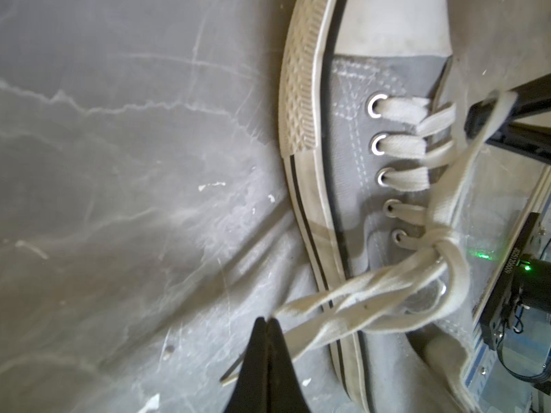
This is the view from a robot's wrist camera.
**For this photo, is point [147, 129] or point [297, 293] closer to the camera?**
point [147, 129]

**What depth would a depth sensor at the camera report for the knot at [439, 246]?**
approx. 9.9 cm

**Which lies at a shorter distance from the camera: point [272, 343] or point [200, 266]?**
point [272, 343]

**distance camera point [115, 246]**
approx. 8.1 cm

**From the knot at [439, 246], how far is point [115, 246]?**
approx. 12.6 cm

